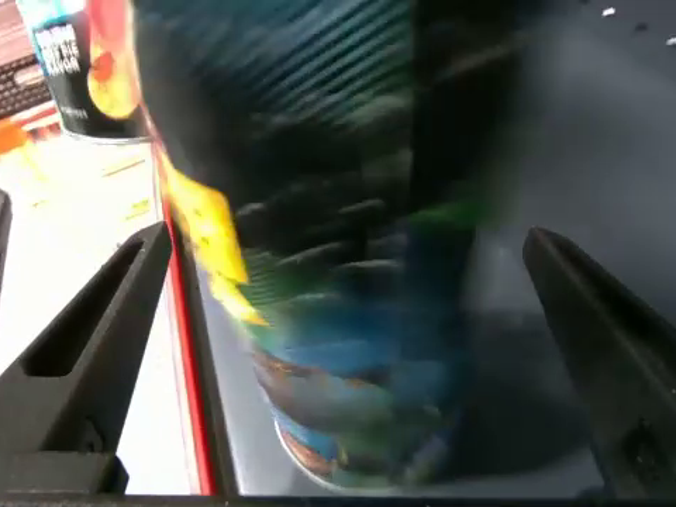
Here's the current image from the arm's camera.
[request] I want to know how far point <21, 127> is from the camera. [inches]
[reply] 24.3in
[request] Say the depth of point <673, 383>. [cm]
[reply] 7.7cm
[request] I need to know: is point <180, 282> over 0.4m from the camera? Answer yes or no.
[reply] no
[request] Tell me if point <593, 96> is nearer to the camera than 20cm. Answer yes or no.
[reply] no
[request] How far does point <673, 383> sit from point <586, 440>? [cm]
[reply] 10.4cm
